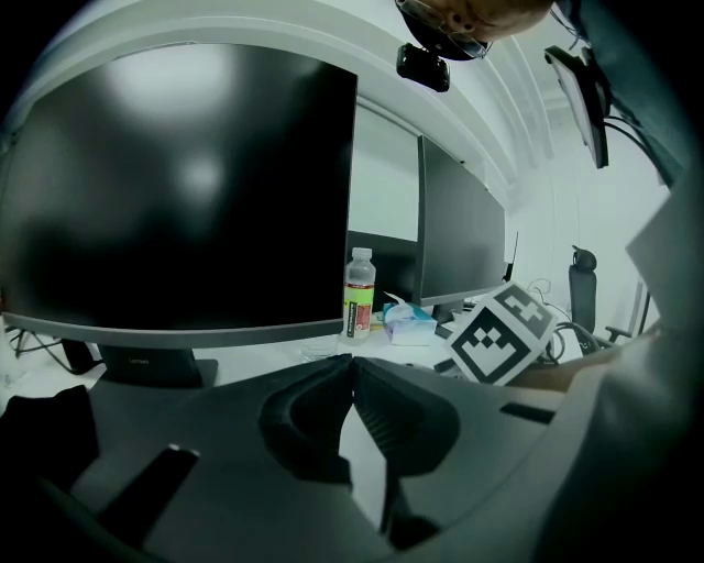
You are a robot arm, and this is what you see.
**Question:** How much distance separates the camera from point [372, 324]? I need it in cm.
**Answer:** 43.5 centimeters.

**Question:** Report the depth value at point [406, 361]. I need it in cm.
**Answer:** 29.9 centimeters.

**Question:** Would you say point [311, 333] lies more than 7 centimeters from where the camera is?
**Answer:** Yes.

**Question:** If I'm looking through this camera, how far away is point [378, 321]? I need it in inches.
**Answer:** 17.8 inches.

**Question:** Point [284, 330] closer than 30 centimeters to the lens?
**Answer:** Yes.

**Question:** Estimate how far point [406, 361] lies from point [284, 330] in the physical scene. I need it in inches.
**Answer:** 10.2 inches.

